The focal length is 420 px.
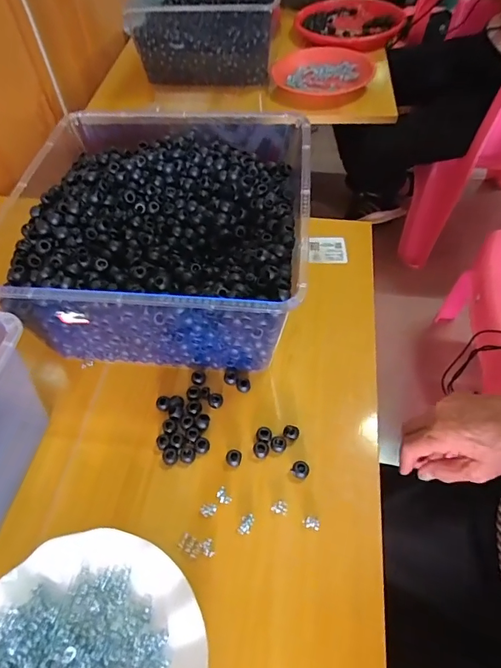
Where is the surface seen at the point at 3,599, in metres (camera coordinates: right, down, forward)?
(-0.195, 0.209, 0.326)

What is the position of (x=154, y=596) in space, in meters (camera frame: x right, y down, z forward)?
(-0.077, 0.209, 0.338)

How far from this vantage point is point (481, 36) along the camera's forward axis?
1064mm

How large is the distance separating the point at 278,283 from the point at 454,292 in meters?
0.828

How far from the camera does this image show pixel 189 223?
0.472m

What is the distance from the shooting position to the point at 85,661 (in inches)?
12.22

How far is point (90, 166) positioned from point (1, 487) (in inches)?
14.02

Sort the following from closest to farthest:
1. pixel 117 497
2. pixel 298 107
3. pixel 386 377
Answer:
1. pixel 117 497
2. pixel 298 107
3. pixel 386 377

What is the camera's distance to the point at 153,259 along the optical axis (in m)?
0.428

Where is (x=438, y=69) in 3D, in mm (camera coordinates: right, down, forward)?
(470, -667, 1085)

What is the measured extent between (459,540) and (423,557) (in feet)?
0.135

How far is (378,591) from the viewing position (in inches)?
13.56

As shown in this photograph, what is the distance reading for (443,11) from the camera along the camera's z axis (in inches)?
53.85

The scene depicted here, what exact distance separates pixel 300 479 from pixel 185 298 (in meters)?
0.199

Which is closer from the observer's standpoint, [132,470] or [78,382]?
[132,470]

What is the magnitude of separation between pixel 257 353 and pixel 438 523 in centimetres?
26.0

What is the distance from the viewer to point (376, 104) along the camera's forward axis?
0.776 m

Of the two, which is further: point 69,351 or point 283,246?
point 69,351

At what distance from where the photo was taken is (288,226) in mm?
426

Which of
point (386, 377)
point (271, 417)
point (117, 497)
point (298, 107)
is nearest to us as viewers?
point (117, 497)

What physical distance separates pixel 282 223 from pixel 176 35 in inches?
22.82

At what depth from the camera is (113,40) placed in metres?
0.933

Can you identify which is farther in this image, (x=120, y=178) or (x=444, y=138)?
(x=444, y=138)
